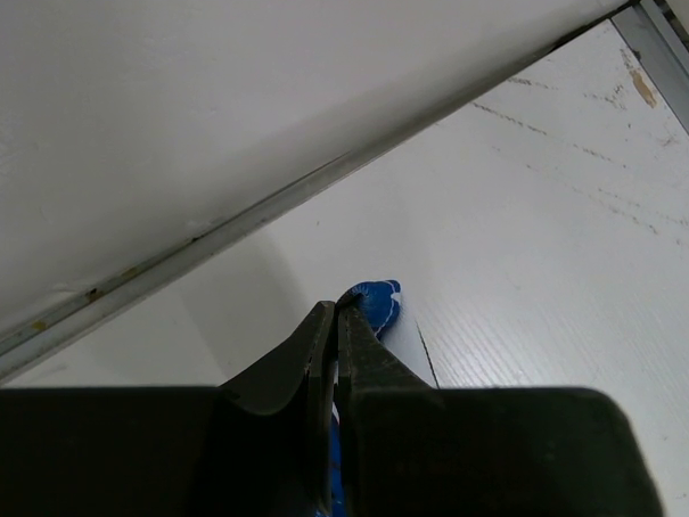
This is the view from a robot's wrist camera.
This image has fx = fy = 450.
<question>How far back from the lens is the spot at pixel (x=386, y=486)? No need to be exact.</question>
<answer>3 centimeters</answer>
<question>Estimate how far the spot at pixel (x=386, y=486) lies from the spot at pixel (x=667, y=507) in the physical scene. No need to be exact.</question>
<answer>37 centimeters</answer>
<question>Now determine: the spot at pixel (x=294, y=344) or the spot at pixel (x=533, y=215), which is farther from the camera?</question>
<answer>the spot at pixel (x=533, y=215)</answer>
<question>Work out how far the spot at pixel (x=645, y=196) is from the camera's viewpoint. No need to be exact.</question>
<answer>31 centimeters</answer>
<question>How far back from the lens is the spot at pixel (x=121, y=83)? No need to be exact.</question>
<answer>29 centimeters</answer>
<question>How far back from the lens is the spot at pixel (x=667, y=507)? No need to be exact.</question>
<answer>29 centimeters</answer>
